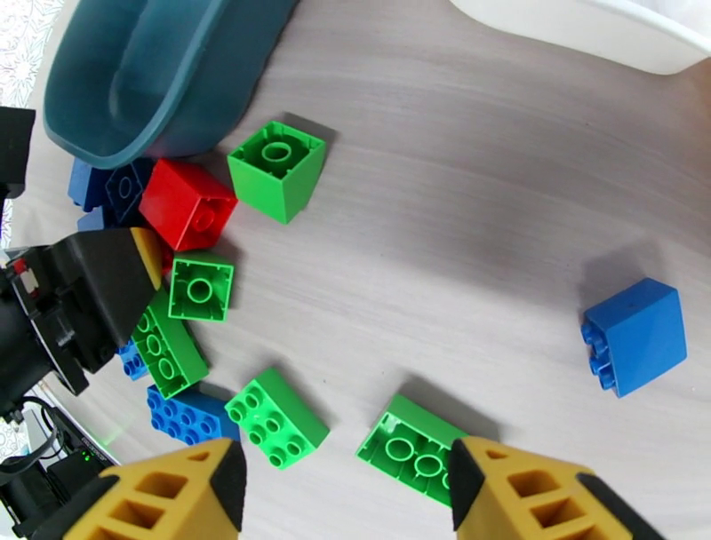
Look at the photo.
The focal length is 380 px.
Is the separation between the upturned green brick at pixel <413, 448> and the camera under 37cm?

Yes.

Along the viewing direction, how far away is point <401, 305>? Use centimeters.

Somewhere near 16.7cm.

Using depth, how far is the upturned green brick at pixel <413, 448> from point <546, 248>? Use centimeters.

10.3cm or so.

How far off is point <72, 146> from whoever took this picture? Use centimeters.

14.5cm.

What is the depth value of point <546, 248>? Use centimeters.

The camera is 14.2cm from point <546, 248>.

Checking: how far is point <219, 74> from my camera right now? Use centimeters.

The depth is 13.2cm.

